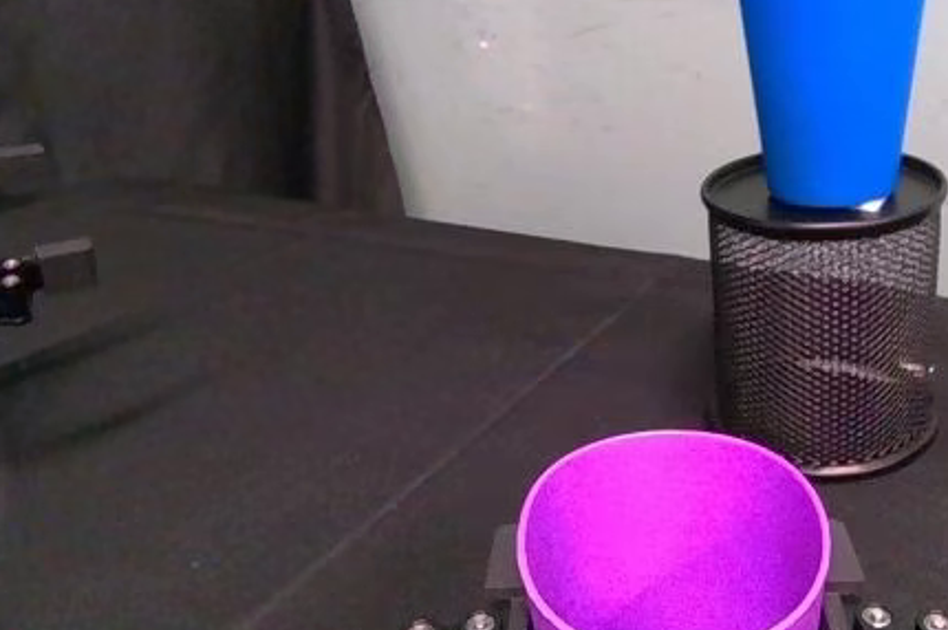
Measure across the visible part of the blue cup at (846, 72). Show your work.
True span ≈ 5.0 cm
Edge pixels: (752, 81), (914, 67)
Span in pixels = √((914 − 752)² + (81 − 67)²) = 163 px
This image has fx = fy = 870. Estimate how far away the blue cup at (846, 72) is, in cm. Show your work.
Distance from the camera = focal length × true span / span in pixels = 870 × 5.0 / 163 = 26.7 cm
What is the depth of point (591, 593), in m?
0.163
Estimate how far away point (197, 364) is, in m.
0.437
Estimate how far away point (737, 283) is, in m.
0.296
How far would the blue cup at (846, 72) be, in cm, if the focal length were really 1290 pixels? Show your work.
Distance from the camera = focal length × true span / span in pixels = 1290 × 5.0 / 163 = 39.6 cm
